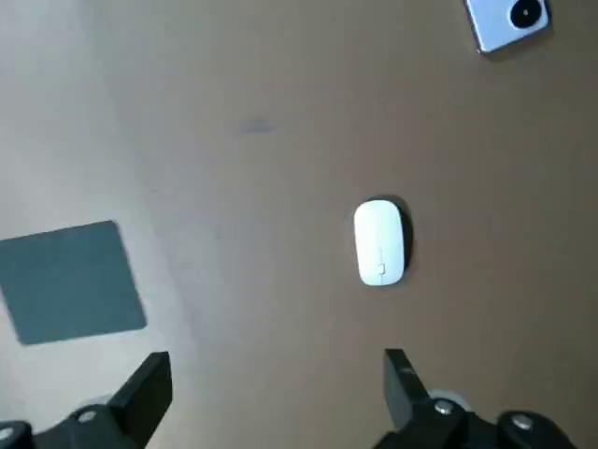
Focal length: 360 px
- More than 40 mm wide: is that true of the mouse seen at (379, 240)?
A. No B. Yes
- B
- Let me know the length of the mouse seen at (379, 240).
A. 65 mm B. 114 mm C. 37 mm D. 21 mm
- B
